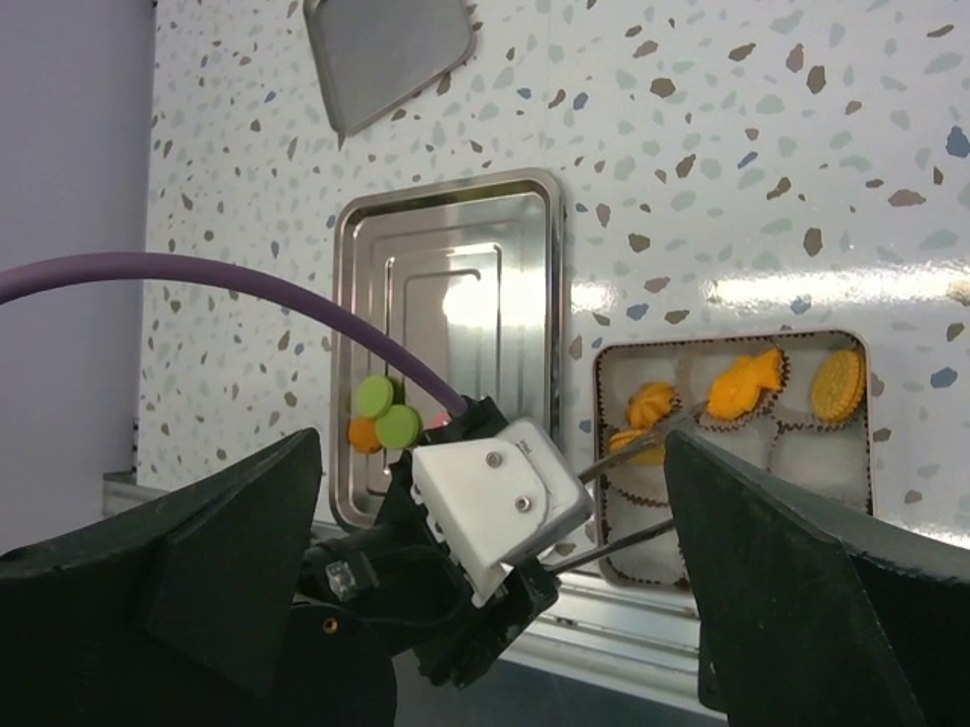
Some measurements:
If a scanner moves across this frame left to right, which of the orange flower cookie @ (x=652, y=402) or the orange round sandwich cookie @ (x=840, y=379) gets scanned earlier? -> the orange flower cookie
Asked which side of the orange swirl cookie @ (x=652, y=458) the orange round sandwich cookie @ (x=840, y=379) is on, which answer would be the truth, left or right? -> right
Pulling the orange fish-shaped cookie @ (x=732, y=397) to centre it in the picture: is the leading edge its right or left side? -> left
